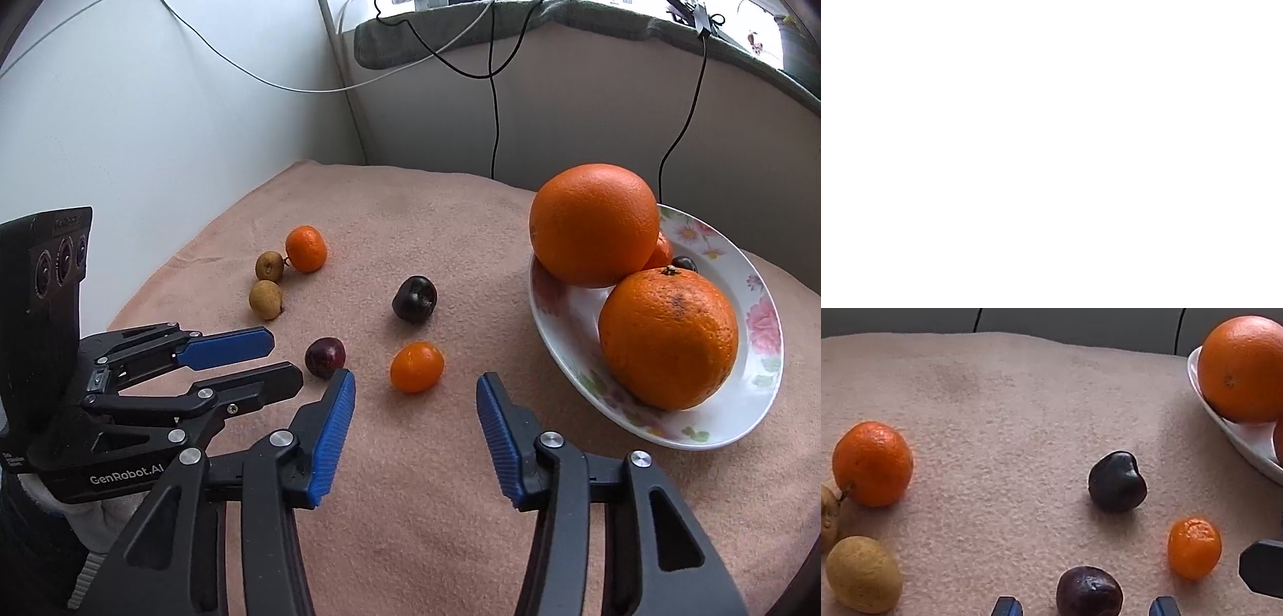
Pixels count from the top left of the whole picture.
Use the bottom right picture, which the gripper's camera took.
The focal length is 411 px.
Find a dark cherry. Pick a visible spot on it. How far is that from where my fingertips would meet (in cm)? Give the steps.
Where the fingertips would meet: at (1085, 609), depth ≈ 13.1 cm
Dark cherry: at (1089, 598), depth ≈ 14.0 cm
Forward = object depth - fingertip depth = 14.0 - 13.1 = 0.9 cm
Right of the fingertips ≈ 0.1 cm
Down from the fingertips ≈ -0.1 cm
Straight-line distance = √(forward² + right² + down²) = √(0.9² + 0.1² + (-0.1)²) = 0.9 cm
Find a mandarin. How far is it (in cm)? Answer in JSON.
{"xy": [873, 463], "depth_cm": 15.0}
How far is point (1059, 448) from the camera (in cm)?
21.5
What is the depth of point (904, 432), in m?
0.201
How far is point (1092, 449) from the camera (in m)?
0.219
